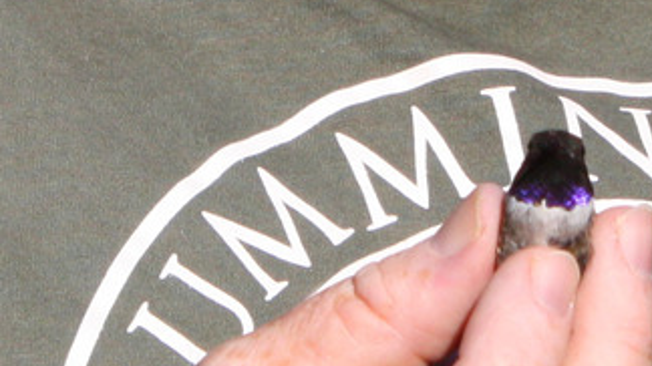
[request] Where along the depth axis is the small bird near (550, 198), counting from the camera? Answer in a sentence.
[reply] The depth is 41.4cm.
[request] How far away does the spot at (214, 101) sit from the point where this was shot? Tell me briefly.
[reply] 54.3cm.
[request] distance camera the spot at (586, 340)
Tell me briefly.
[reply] Estimated at 41.7cm.
